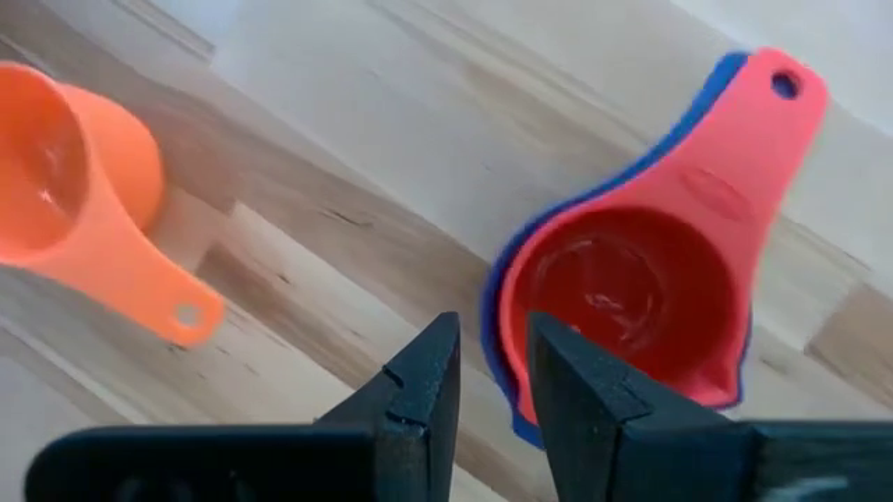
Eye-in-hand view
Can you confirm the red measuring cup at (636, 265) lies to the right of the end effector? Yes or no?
yes
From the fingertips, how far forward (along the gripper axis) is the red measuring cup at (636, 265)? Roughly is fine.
Estimated 0.07 meters.
